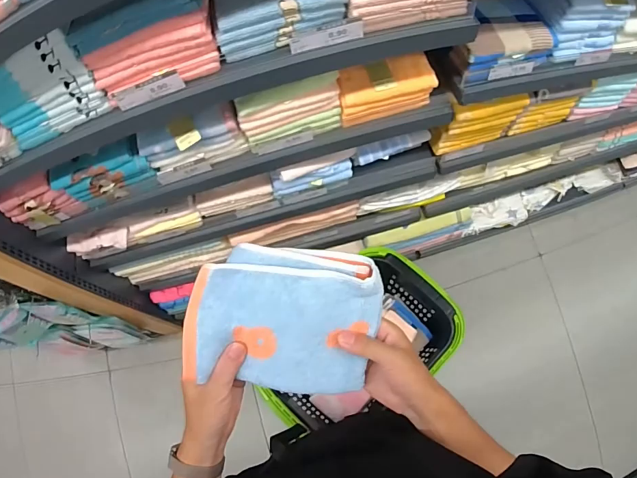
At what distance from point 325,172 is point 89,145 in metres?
0.468

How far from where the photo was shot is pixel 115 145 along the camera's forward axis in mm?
627

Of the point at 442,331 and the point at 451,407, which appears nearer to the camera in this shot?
the point at 451,407

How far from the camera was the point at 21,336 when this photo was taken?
1009 millimetres

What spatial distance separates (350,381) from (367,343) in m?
0.047

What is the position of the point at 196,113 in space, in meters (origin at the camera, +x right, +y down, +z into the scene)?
(-0.194, -0.198, 0.625)

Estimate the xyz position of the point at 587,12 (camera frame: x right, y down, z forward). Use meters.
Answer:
(0.473, -0.389, 0.540)

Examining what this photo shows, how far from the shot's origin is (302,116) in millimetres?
681

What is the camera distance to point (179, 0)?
0.414 m

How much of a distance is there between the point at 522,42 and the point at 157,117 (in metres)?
0.642

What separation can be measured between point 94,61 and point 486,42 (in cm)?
60.9

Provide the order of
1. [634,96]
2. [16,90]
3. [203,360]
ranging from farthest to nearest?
[634,96], [16,90], [203,360]

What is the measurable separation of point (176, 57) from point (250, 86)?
14.7cm

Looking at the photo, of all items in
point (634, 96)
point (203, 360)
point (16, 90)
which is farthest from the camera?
point (634, 96)

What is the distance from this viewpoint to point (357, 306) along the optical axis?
38.1 cm

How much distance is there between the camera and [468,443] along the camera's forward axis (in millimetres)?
379

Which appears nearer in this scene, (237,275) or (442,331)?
(237,275)

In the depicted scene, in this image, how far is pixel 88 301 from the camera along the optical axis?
98.9cm

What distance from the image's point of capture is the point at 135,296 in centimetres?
122.8

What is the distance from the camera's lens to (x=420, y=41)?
588mm

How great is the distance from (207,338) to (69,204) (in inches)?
20.94

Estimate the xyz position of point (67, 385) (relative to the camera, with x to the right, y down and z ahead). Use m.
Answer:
(-1.058, 0.636, 1.462)
